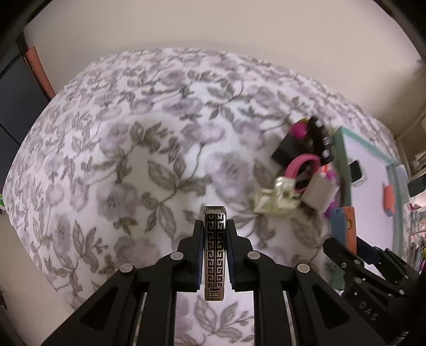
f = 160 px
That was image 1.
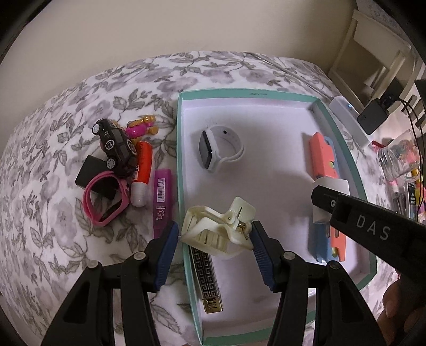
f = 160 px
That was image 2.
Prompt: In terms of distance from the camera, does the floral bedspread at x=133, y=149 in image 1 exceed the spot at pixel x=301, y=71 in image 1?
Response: no

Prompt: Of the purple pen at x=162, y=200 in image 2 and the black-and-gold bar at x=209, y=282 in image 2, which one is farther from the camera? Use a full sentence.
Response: Of the pair the black-and-gold bar at x=209, y=282 in image 2 and the purple pen at x=162, y=200 in image 2, the one farther out is the purple pen.

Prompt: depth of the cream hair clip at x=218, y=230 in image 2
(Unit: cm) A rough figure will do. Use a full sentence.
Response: The range from the camera to the cream hair clip at x=218, y=230 in image 2 is 11 cm.

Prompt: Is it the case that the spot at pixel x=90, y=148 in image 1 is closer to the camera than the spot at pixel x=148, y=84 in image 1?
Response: yes

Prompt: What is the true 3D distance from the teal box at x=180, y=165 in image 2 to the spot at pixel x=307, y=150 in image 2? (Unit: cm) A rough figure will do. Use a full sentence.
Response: distance from the teal box at x=180, y=165 in image 2 to the spot at pixel x=307, y=150 in image 2 is roughly 17 cm

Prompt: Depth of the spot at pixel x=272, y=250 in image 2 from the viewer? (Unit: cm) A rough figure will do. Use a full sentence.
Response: The camera is separated from the spot at pixel x=272, y=250 in image 2 by 8 cm.

